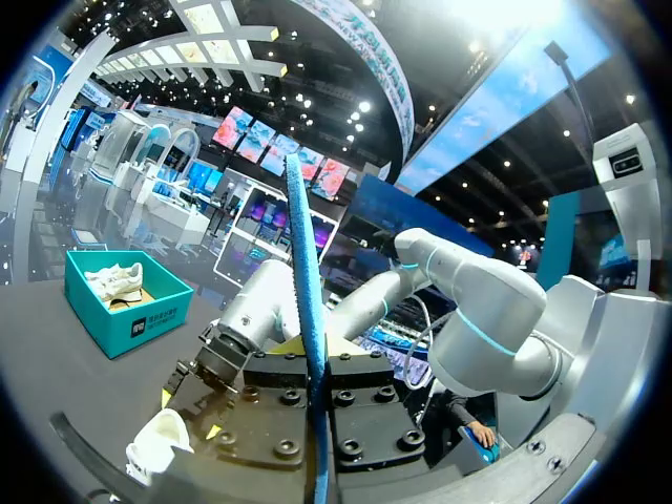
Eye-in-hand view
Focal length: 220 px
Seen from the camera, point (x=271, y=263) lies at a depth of 17.8 inches.
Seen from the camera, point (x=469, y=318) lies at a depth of 9.0 inches.
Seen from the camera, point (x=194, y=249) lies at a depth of 160.7 inches.
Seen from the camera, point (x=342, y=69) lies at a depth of 136.4 inches.
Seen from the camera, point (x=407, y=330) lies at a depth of 90.7 inches.
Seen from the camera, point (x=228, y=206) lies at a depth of 228.3 inches.
